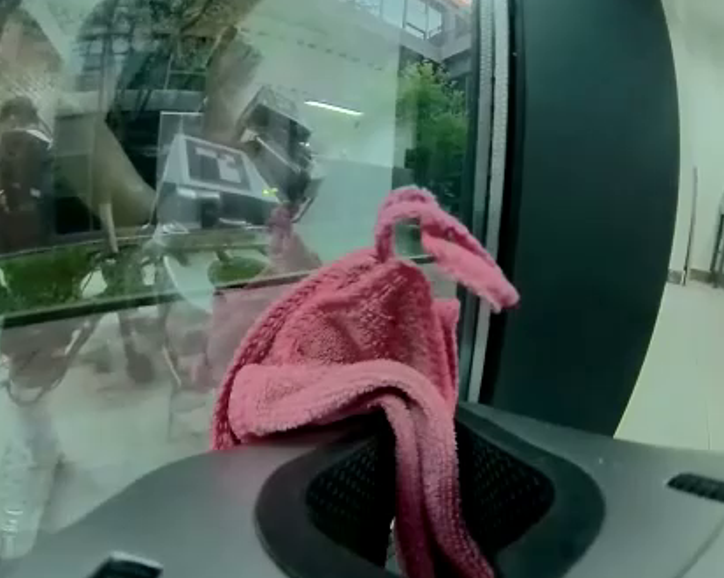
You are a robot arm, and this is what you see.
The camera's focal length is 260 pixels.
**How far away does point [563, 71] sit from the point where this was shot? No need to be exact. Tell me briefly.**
Looking through the camera, point [563, 71] is about 9 centimetres away.

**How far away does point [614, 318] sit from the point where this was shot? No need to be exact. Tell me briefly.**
Looking through the camera, point [614, 318] is about 10 centimetres away.

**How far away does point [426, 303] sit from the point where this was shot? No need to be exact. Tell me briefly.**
Looking through the camera, point [426, 303] is about 9 centimetres away.

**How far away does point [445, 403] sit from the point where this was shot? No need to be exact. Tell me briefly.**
Looking through the camera, point [445, 403] is about 9 centimetres away.

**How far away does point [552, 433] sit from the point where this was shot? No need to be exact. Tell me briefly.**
Looking through the camera, point [552, 433] is about 6 centimetres away.

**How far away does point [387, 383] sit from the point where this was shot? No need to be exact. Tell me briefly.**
Looking through the camera, point [387, 383] is about 9 centimetres away.

